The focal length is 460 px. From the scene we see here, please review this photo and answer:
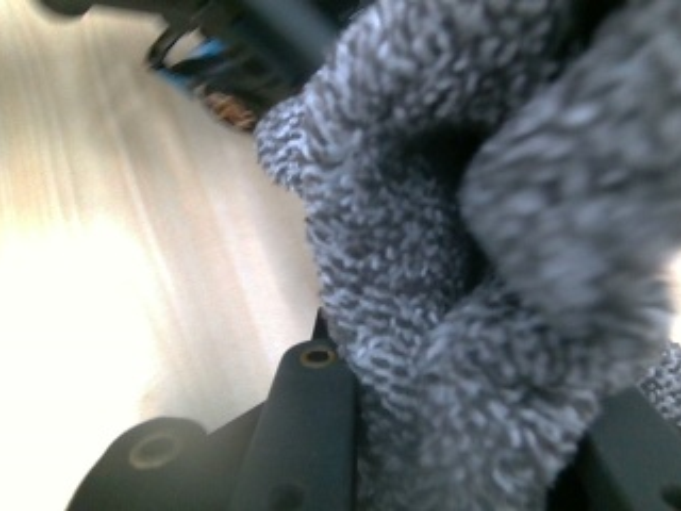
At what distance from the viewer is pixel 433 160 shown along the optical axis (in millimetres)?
65

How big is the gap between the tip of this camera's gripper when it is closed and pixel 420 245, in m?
0.045

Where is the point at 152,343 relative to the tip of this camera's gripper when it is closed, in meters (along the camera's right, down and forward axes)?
(-0.078, 0.020, 0.041)

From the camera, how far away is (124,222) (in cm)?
17.2

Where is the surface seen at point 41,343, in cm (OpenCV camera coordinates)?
(-9.9, 2.9, 16.0)

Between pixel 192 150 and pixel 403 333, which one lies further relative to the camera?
pixel 192 150

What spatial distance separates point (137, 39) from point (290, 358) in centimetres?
18.6

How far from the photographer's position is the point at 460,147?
0.064 meters

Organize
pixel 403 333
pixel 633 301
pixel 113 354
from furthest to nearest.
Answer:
1. pixel 113 354
2. pixel 403 333
3. pixel 633 301

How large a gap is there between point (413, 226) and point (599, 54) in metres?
0.032

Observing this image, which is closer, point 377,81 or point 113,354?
point 377,81

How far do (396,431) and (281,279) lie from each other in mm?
86

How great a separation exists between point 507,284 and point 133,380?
129 mm

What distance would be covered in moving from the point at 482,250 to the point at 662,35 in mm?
35

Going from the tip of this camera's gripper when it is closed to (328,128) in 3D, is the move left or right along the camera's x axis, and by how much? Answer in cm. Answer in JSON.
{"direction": "left", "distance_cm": 2.0}

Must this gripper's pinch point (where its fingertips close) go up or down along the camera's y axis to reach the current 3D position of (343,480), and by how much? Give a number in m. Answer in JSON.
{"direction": "down", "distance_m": 0.017}

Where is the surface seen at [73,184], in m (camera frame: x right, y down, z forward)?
(-0.101, -0.027, 0.183)

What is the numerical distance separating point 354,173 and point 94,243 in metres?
0.138

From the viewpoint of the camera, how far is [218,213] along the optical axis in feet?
0.543

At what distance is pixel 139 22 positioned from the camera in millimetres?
209

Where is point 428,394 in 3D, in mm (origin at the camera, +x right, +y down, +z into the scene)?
(13, 21, 67)

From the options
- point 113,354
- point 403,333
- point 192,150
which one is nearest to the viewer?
point 403,333

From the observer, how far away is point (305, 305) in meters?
0.147

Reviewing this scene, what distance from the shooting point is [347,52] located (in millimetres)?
61

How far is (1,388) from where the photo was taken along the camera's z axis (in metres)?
0.157

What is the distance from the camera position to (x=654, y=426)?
0.057m
